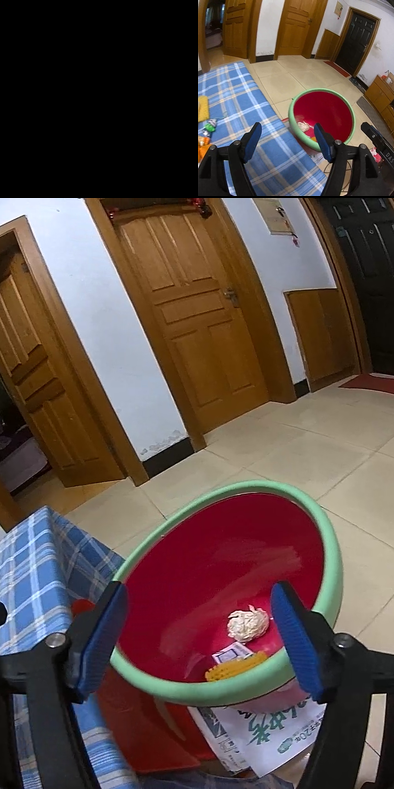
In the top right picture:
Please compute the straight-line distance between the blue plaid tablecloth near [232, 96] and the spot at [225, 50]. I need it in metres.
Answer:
2.126 m
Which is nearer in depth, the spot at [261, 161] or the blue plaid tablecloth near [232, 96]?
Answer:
the spot at [261, 161]
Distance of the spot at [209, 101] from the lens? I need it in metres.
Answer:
0.180 m
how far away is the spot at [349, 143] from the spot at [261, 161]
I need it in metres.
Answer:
1.031 m
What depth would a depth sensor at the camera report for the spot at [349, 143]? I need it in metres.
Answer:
0.817 m
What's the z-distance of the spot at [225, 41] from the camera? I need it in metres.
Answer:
1.284 m
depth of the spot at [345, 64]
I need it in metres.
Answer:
2.389 m
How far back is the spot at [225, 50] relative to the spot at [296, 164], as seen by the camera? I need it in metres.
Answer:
1.280 m
